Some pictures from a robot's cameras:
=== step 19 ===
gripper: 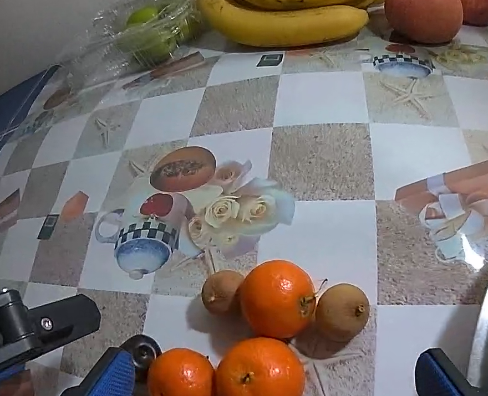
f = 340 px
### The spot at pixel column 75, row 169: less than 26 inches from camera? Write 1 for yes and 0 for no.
1

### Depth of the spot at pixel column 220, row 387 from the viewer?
In camera coordinates, the spot at pixel column 220, row 387 has a depth of 5.1 inches.

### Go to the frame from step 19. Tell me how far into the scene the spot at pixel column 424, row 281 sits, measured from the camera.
From the look of it, the spot at pixel column 424, row 281 is 6.0 inches from the camera.

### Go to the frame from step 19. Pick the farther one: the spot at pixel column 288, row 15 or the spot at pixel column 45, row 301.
Measured from the camera, the farther of the spot at pixel column 288, row 15 and the spot at pixel column 45, row 301 is the spot at pixel column 288, row 15.

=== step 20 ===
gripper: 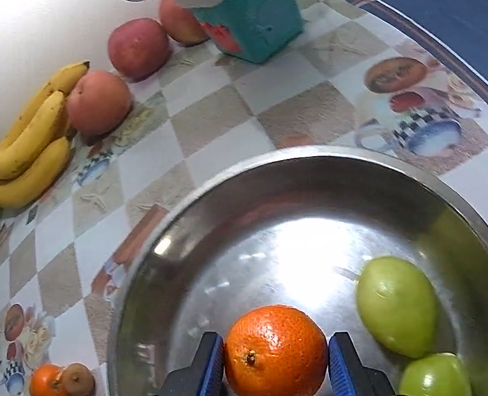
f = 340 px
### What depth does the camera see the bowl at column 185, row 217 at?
The bowl at column 185, row 217 has a depth from the camera of 8.4 inches.

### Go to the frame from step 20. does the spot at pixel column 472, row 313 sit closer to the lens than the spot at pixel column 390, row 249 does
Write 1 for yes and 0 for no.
1

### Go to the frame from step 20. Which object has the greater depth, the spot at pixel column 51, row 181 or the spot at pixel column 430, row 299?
Comparing the spot at pixel column 430, row 299 and the spot at pixel column 51, row 181, the more distant object is the spot at pixel column 51, row 181.

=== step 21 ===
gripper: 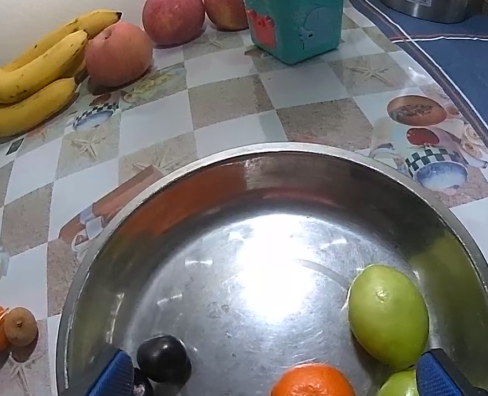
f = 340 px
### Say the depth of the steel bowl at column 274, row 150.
The distance from the camera to the steel bowl at column 274, row 150 is 8.0 inches.

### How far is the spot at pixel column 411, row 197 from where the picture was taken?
The distance from the camera to the spot at pixel column 411, row 197 comes out to 6.8 inches.

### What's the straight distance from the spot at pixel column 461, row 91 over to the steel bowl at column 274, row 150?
Taking depth into account, the spot at pixel column 461, row 91 and the steel bowl at column 274, row 150 are 8.0 inches apart.

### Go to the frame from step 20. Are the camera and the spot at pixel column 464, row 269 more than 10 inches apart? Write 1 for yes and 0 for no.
0

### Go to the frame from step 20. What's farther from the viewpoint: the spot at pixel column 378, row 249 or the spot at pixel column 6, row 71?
Of the two, the spot at pixel column 378, row 249 and the spot at pixel column 6, row 71, the farther is the spot at pixel column 6, row 71.

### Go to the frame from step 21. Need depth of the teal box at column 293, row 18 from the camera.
The teal box at column 293, row 18 appears at a camera distance of 10.4 inches.

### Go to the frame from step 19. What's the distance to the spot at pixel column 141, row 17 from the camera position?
Along the camera's viewing axis, the spot at pixel column 141, row 17 is 15.3 inches out.

